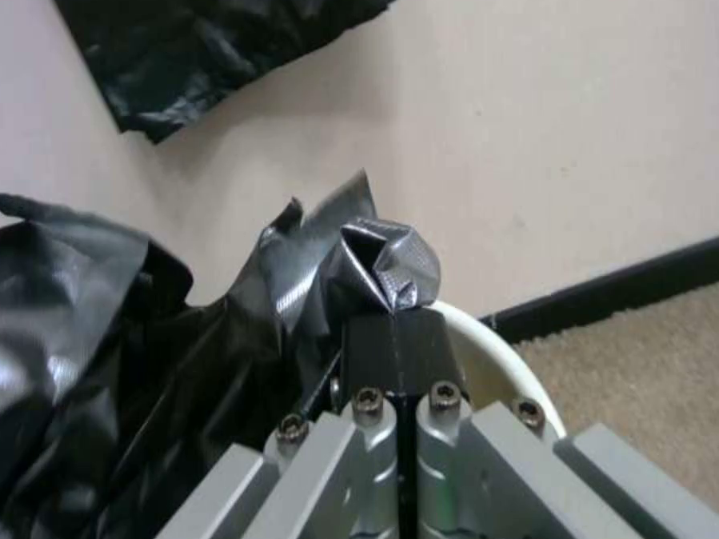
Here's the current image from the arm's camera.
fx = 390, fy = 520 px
<question>Guess how far the point at (585,243) is from the lens. I need it in centimetres. Reply in plain English.</question>
<answer>In camera coordinates, the point at (585,243) has a depth of 49.5 centimeters.</answer>
<question>From where this photo was taken, how far away is the point at (551,47) in centimetres? Reply in plain English.</question>
<answer>Relative to the camera, the point at (551,47) sits at a depth of 40.2 centimeters.</answer>
<question>Estimate the real-world distance between the point at (198,200) and the point at (80,64). I need it in centimetres. Reply in plain English.</question>
<answer>Straight-line distance, the point at (198,200) to the point at (80,64): 15.9 centimeters.</answer>
